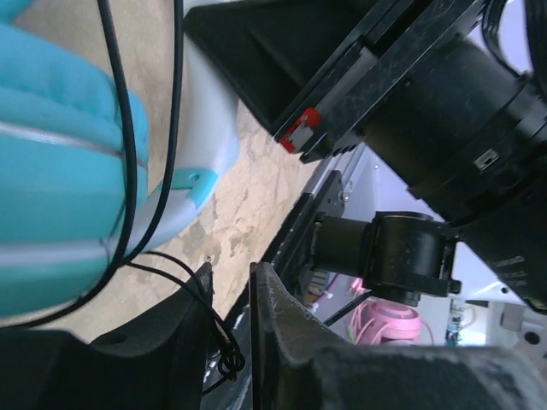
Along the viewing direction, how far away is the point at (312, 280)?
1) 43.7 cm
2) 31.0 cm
1
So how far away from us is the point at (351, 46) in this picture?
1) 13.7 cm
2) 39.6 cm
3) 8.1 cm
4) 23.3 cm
1
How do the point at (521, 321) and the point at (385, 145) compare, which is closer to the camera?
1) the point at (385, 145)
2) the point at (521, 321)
1
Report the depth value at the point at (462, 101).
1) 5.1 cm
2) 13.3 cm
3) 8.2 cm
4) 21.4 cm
2
